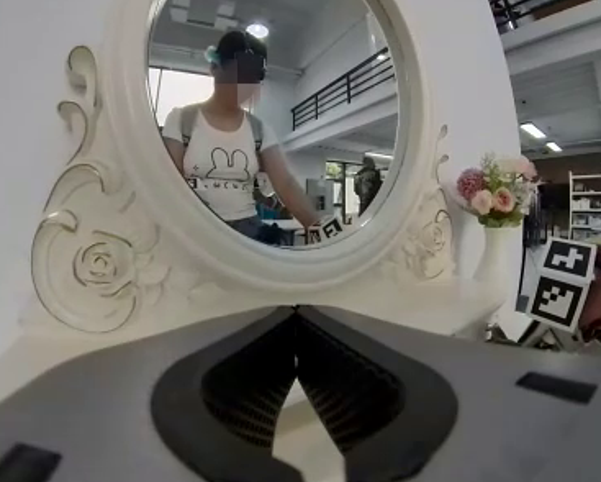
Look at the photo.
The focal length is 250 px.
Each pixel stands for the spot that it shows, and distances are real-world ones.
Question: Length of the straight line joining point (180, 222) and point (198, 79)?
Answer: ~18.7 centimeters

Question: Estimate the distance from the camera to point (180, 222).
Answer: ~24.2 centimeters

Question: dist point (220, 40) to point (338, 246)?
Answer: ~34.8 centimeters

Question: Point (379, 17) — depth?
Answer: ~37.5 centimeters

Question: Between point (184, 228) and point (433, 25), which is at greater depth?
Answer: Point (433, 25)

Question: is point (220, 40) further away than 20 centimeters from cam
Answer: Yes

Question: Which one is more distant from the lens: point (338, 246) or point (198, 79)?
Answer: Point (338, 246)

